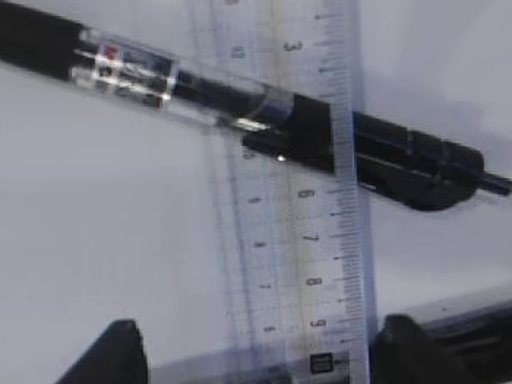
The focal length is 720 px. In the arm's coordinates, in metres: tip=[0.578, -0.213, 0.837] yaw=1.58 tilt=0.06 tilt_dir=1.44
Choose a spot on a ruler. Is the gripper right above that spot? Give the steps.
Ruler: at (290, 202)
Spot straight below the gripper: (240, 228)
Error right in the picture: about 0.010 m
Error up in the picture: about 0.006 m
Picture right, in the arm's axes = (cos(yaw), sin(yaw)) = (cos(1.58), sin(1.58)) = (-0.009, 1.000)
Picture up, in the arm's axes = (-sin(yaw), cos(yaw)) = (-1.000, -0.009)
Move = error right * picture right + error up * picture up = 0.010 * (-0.009, 1.000) + 0.006 * (-1.000, -0.009) = (-0.006, 0.010) m
Target = tip + move = (0.578, -0.213) + (-0.006, 0.010) = (0.572, -0.203) m
Length of the move = sqrt((-0.006)^2 + 0.010^2) = 0.012 m
Lined up (within 0.02 m)? 0.012 < 0.02, so yes
